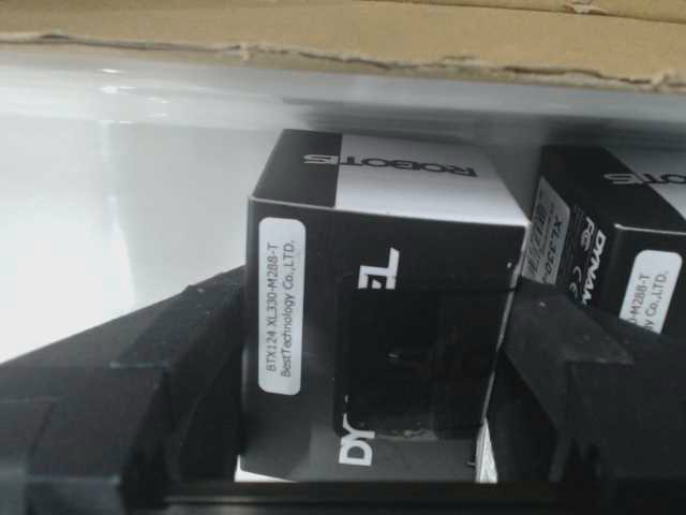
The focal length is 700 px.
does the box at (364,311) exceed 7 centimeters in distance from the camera yes
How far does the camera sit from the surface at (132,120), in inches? The surface at (132,120) sits about 6.6 inches away.
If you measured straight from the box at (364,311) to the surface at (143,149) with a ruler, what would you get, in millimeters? Approximately 79 millimeters.
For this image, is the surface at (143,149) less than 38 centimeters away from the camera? yes
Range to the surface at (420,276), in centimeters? The depth is 12.3 centimeters.
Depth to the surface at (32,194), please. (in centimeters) Estimated at 17.7 centimeters.
